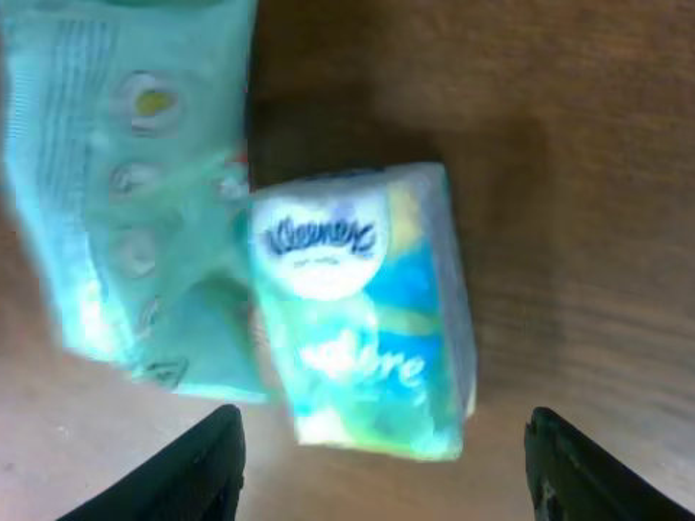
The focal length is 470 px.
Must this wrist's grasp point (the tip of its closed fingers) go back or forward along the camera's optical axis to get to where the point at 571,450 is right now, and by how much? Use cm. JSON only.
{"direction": "back", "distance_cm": 2.4}

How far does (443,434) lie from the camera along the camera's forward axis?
0.11m

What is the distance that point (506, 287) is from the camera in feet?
0.41

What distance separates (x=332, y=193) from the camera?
10.0 cm

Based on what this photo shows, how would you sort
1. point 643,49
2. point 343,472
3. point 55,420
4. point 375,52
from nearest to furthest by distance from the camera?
1. point 643,49
2. point 375,52
3. point 343,472
4. point 55,420

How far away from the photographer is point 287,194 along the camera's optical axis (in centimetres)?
10.6

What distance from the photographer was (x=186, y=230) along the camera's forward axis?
125 millimetres

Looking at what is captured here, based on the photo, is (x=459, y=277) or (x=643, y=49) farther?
(x=459, y=277)

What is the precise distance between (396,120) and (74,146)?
7.4cm

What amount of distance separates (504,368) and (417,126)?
0.07m

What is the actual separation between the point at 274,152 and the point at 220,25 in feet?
0.12

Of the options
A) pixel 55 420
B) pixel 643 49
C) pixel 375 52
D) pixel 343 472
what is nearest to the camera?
pixel 643 49

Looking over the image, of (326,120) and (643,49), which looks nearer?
(643,49)

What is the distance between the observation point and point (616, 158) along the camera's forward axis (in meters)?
0.10

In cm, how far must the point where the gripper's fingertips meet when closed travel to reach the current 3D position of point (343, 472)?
9.9

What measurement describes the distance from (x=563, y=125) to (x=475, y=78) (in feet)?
0.08

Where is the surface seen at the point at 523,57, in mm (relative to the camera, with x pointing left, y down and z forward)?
(-40, -46, 102)

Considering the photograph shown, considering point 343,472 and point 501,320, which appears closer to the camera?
point 501,320

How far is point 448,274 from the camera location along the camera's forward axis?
0.366ft

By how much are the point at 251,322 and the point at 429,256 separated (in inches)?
2.64

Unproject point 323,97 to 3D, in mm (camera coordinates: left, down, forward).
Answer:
(6, -43, 126)

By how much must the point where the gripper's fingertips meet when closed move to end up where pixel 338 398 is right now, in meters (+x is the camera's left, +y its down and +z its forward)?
(0.009, 0.000, 0.022)

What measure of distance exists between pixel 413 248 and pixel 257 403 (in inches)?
4.58

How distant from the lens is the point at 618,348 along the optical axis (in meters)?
0.12

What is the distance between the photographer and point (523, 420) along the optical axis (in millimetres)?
138

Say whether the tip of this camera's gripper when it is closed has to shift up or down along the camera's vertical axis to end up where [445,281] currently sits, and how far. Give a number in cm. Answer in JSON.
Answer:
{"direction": "up", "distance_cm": 3.0}

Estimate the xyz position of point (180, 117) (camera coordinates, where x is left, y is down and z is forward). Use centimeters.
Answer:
(3.9, -3.3, 11.3)
